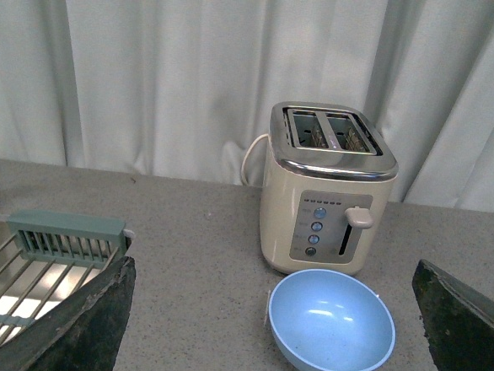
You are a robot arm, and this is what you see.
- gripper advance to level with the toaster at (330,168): 27.0 cm
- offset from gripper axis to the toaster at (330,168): right 9.2 cm, then down 8.4 cm
